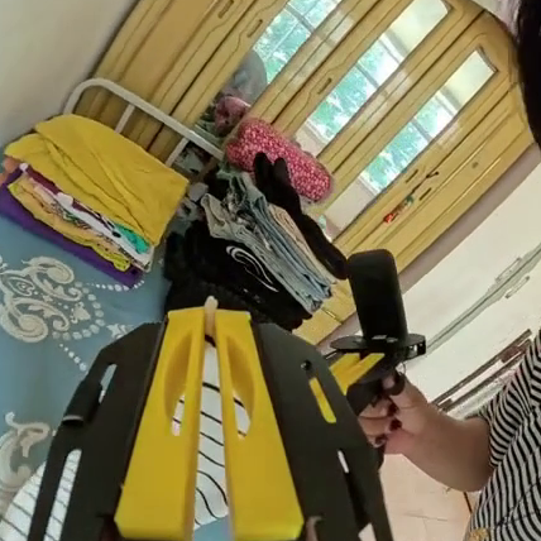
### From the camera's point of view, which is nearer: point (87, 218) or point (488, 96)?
Point (87, 218)

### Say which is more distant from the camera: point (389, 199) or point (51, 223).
Point (389, 199)

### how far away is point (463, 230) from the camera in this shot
1.68 m

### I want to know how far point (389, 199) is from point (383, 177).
0.11 m

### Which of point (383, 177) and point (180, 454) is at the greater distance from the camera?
Point (383, 177)

